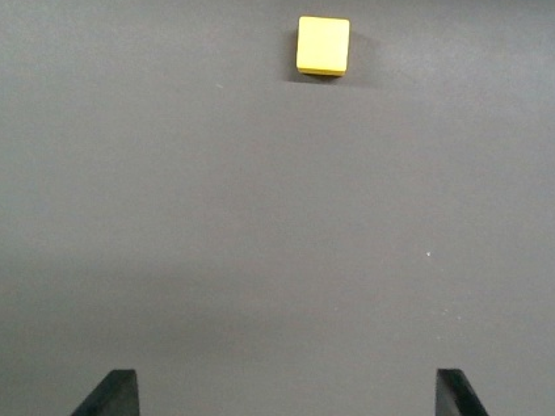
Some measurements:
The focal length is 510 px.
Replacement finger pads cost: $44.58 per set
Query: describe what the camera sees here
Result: A yellow block sits near the top of a plain grey surface, with two dark gripper fingertips showing at the bottom edge.
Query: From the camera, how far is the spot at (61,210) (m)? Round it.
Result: roughly 0.60m
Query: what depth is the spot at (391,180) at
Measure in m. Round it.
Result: roughly 0.56m
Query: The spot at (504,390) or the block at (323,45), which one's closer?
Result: the block at (323,45)
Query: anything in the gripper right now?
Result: No, it's empty.
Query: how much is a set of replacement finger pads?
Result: A set costs $44.58.
